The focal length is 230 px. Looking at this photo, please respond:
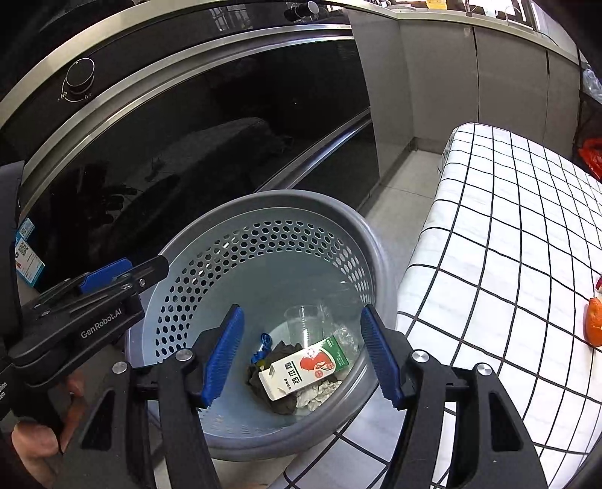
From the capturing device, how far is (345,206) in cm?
20.6

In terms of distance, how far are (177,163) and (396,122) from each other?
2.883 ft

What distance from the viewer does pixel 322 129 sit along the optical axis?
0.49 metres

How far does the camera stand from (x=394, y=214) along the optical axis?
2.621 ft

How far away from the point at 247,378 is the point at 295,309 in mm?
151

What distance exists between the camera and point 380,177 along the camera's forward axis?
32.19 inches

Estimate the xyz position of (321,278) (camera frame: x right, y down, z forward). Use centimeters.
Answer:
(2.5, 2.9, 31.1)

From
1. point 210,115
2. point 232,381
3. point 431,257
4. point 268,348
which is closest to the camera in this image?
point 431,257

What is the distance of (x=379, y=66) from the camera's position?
1.842 feet

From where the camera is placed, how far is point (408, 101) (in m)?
0.83

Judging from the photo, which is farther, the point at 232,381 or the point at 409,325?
the point at 232,381

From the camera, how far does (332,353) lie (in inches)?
12.02

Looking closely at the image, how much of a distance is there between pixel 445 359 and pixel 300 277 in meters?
0.23

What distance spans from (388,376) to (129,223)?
346 millimetres

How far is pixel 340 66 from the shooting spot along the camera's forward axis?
44.1 centimetres

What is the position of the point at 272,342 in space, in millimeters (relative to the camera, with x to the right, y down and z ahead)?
(-56, 160, 410)
